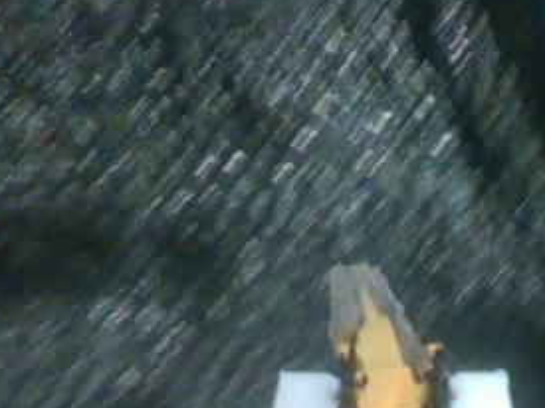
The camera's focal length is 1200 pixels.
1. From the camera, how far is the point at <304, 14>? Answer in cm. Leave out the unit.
51.6
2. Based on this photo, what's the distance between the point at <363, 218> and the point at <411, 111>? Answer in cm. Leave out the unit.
5.3
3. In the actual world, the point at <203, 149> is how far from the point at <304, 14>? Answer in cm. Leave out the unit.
7.5
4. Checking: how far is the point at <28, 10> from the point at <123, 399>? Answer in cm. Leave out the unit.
15.7
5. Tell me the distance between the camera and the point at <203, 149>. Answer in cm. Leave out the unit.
49.5
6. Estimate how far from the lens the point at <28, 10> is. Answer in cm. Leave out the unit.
49.1
